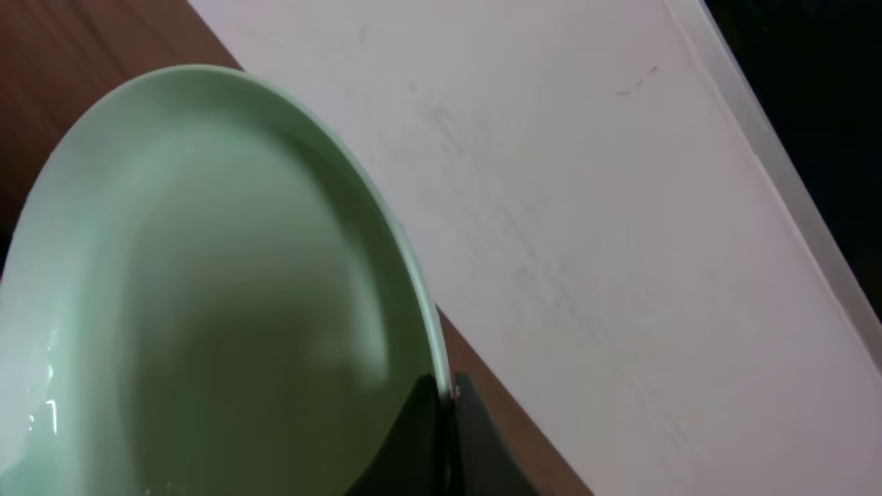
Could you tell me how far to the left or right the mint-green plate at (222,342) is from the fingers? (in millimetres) left by 66 mm
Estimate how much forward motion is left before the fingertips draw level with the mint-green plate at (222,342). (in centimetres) around 4.0 cm
